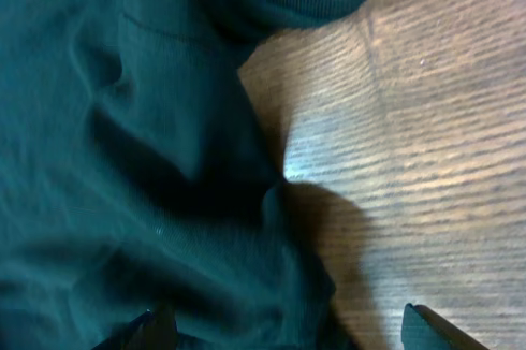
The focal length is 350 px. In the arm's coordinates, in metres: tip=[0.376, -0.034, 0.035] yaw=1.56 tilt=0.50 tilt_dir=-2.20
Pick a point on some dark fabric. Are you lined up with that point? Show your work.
Dark fabric: pixel (103, 247)
Where the gripper would land: (347, 263)
Offset right in the image ≈ -0.141 m
Offset up in the image ≈ -0.011 m, after correcting for the viewing angle (in raw pixels, the point is above the landing spot)
Image right, in the arm's axes = (cos(yaw), sin(yaw)) = (cos(1.56), sin(1.56)) = (0.011, 1.000)
Image up, in the arm's axes = (-sin(yaw), cos(yaw)) = (-1.000, 0.011)
Move = offset right × image right + offset up × image up = -0.141 × (0.011, 1.000) + (-0.011) × (-1.000, 0.011) = (0.009, -0.141) m
Target = tip + move = (0.376, -0.034) + (0.009, -0.141) = (0.385, -0.175) m
Length of the move = √(0.009² + (-0.141)²) = 0.141 m
Lined up (within 0.02 m)? 0.141 ≥ 0.02, so no
